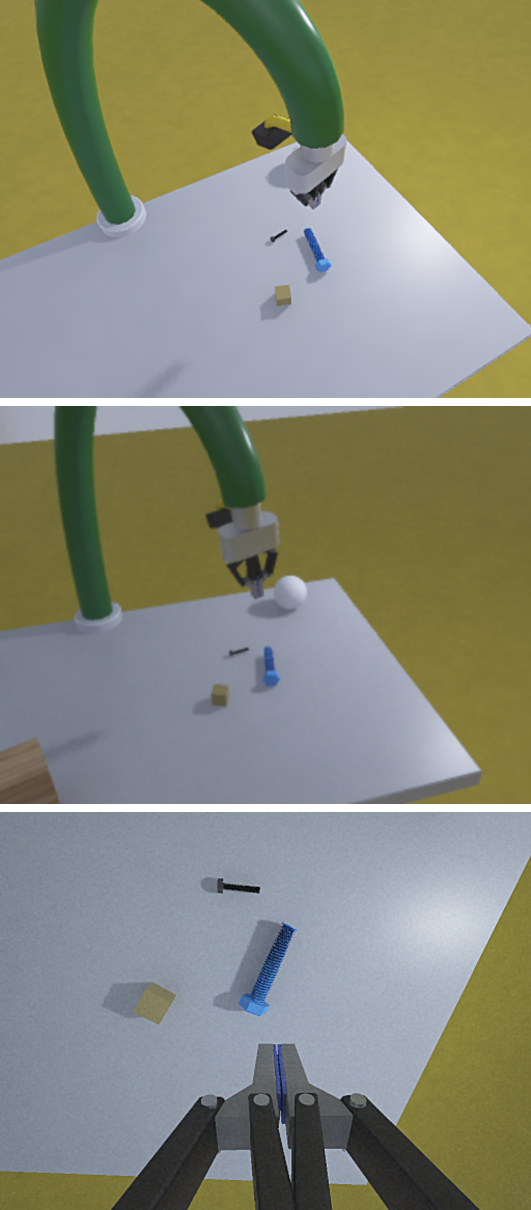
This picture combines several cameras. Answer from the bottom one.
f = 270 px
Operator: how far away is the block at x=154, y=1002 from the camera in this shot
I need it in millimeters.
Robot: 235 mm
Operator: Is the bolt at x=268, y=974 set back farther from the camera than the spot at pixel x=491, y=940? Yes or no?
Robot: No
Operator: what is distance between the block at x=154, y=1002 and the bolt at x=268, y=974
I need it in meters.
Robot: 0.101 m
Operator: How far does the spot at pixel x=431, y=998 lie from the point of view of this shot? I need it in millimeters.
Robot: 298 mm
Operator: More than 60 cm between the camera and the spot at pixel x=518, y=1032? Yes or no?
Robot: Yes
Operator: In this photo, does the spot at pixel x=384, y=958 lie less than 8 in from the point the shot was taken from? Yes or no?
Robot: No
